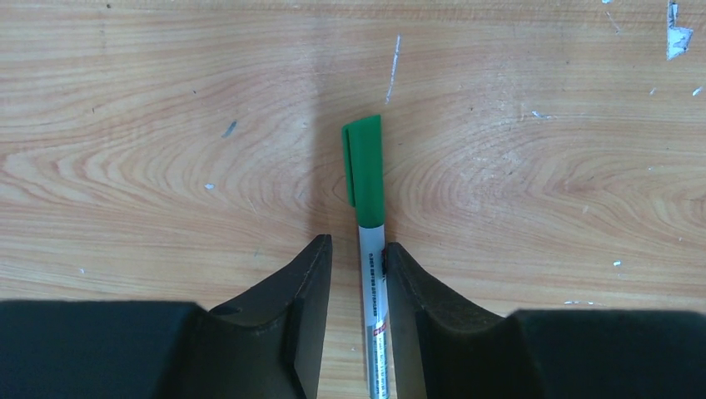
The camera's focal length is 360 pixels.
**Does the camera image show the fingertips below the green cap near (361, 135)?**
yes

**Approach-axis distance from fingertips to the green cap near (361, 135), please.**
19 millimetres

